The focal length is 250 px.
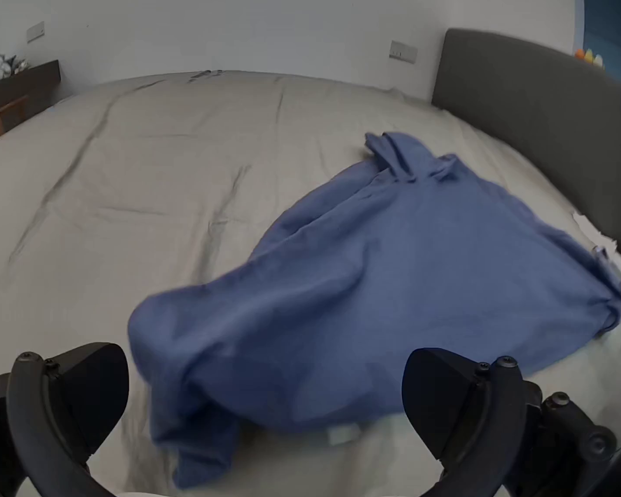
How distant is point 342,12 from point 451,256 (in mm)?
1332

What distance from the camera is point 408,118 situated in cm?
69.5

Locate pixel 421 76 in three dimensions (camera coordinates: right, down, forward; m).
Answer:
(0.706, -0.983, 1.157)

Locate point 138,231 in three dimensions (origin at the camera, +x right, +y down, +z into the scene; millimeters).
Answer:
(-160, -13, 193)

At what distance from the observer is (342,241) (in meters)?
0.206

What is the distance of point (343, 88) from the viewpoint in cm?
92.2

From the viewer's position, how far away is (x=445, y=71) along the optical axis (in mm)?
1039

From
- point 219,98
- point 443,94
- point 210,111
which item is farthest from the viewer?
point 443,94

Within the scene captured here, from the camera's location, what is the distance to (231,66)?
974mm

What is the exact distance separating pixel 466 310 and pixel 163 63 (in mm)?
1476

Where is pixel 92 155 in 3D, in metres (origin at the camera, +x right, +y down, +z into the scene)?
(-0.354, -0.148, 0.277)

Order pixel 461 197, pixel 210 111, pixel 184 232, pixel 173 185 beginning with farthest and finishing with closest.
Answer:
pixel 210 111 > pixel 461 197 > pixel 173 185 > pixel 184 232

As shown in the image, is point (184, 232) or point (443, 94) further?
point (443, 94)

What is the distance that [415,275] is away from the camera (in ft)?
0.657

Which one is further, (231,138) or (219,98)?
(219,98)

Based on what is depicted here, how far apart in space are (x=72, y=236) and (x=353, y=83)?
1379mm

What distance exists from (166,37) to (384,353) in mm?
1461

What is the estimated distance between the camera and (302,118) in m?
0.495

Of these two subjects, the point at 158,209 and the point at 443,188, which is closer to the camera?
the point at 158,209

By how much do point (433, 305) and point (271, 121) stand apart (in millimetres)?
443

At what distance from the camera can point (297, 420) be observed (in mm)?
117

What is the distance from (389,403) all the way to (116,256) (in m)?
0.235

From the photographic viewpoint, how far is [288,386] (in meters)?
0.125
